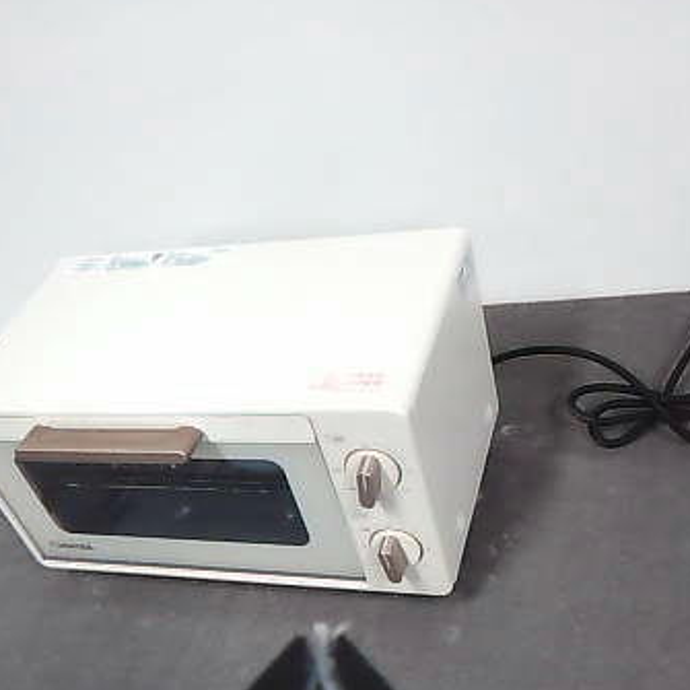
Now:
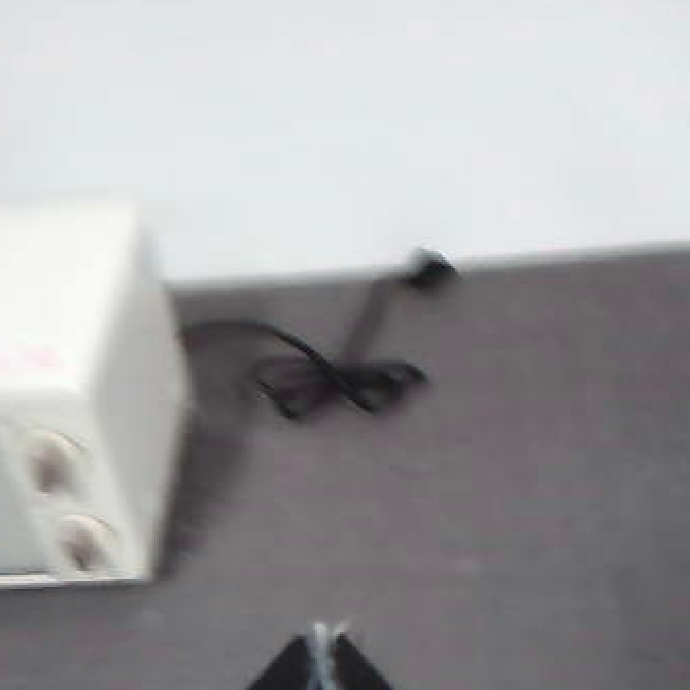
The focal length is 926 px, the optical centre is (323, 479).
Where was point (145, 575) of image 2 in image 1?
[451, 592]
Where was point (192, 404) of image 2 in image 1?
[506, 428]
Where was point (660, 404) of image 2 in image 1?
out of view
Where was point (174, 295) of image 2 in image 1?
[494, 318]
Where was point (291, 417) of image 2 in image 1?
[606, 444]
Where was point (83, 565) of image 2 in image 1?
[395, 577]
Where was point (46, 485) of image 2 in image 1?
[367, 499]
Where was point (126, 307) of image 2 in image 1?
[450, 335]
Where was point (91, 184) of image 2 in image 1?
[421, 213]
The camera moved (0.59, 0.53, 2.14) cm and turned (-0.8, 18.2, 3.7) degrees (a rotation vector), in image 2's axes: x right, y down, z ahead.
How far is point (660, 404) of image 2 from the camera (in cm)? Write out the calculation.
Same point in image 1: out of view, so can't triangulate
Depth ≈ 76.2 cm
